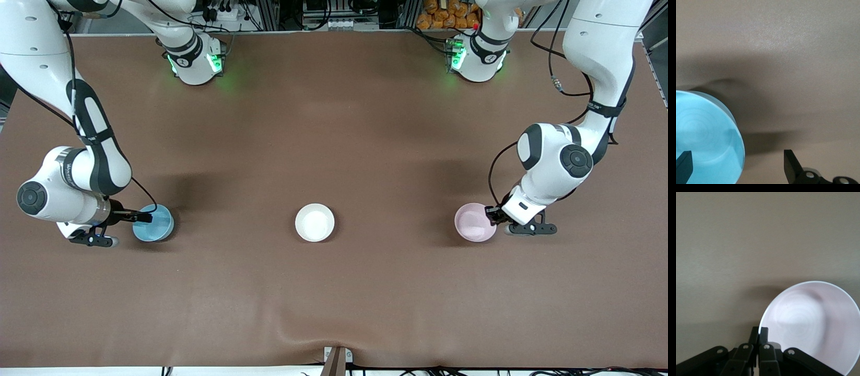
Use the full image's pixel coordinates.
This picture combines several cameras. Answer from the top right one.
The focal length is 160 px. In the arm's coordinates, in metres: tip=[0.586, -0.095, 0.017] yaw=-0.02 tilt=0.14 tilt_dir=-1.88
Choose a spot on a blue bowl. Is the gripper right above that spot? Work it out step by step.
Blue bowl: at (679, 136)
Going straight down, the gripper lands at: (738, 153)
Offset right in the picture ≈ -0.073 m
Offset up in the picture ≈ 0.007 m
Picture right, in the arm's axes = (cos(yaw), sin(yaw)) = (cos(-0.02), sin(-0.02)) = (1.000, -0.020)
Picture up, in the arm's axes = (-sin(yaw), cos(yaw)) = (0.020, 1.000)
Move = offset right × picture right + offset up × picture up = -0.073 × (1.000, -0.020) + 0.007 × (0.020, 1.000) = (-0.073, 0.008) m
Target = tip + move = (0.586, -0.095) + (-0.073, 0.008) = (0.513, -0.087) m
Length of the move = √((-0.073)² + 0.008²) = 0.073 m
Lined up (within 0.02 m)? 0.073 ≥ 0.02, so no
